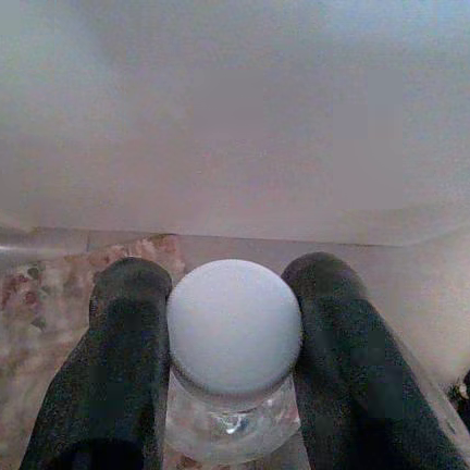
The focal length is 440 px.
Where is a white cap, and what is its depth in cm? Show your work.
Pixel: (233, 312)
Endpoints: (234, 260), (234, 396)
Size in the image = 396 - 260 = 136 px
True size: about 2.7 cm
Distance from the camera = focal length * true size / size in the image = 440 * 2.7 / 136 = 8.7 cm
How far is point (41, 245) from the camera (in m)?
0.668
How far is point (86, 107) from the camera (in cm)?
20.7
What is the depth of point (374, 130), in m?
0.210
